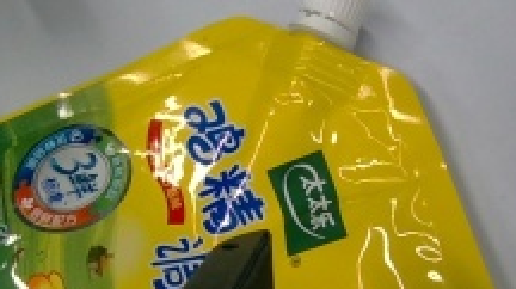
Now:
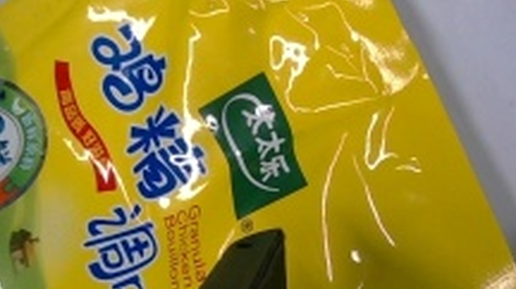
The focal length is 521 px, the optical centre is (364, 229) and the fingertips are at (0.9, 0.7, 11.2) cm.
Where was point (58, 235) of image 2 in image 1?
[130, 254]
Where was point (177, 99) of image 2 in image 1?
[249, 161]
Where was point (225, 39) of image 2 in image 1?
[296, 122]
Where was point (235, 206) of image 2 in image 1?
[287, 246]
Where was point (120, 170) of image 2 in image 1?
[190, 209]
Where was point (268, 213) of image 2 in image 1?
[314, 254]
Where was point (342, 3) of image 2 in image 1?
[389, 111]
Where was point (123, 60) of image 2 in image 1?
[208, 126]
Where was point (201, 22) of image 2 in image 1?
[280, 108]
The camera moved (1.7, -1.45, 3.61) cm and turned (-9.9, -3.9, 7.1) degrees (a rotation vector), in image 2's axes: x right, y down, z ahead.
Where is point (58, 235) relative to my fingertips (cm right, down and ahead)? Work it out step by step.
In image 1: (130, 254)
Lens distortion: small
Without the rotation = (130, 254) rotated by (9.9, 3.9, -7.1) degrees = (170, 190)
Shift in x = 170 - 58 = 112 px
Pixels from centre = 170 - 364 = -194 px
Depth = (focal length * move right - pixels from centre * move ahead) / shift = (521 * 1.7 - (-194) * 3.61) / 112 = (885.7 - (-700.34)) / 112 = 1586.04 / 112 = 14.2 cm
Right of the camera = (x - centre x) * depth / focal length = (58 - 364) * 14.2 / 521 = -8.3 cm
Down from the camera = (y - centre y) * depth / focal length = (235 - 229) * 14.2 / 521 = 0.2 cm
From the fingertips = (right, down, depth) - fingertips = (-8.3, 0.2, 14.2) - (0.9, 0.7, 11.2) = (-9.2, -0.5, 3.0) cm
Between the fingers? no
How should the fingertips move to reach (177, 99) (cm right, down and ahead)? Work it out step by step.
In image 1: (249, 161)
Lens distortion: small
Without the rotation = (249, 161) rotated by (9.9, 3.9, -7.1) degrees = (269, 81)
Shift in x = 269 - 177 = 92 px
Pixels from centre = 269 - 364 = -95 px
Depth = (focal length * move right - pixels from centre * move ahead) / shift = (521 * 1.7 - (-95) * 3.61) / 92 = (885.7 - (-342.95)) / 92 = 1228.65 / 92 = 13.4 cm
Right of the camera = (x - centre x) * depth / focal length = (177 - 364) * 13.4 / 521 = -4.8 cm
Down from the camera = (y - centre y) * depth / focal length = (99 - 229) * 13.4 / 521 = -3.3 cm
From the fingertips = (right, down, depth) - fingertips = (-4.8, -3.3, 13.4) - (0.9, 0.7, 11.2) = (-5.7, -4.0, 2.2) cm
Between the fingers? no
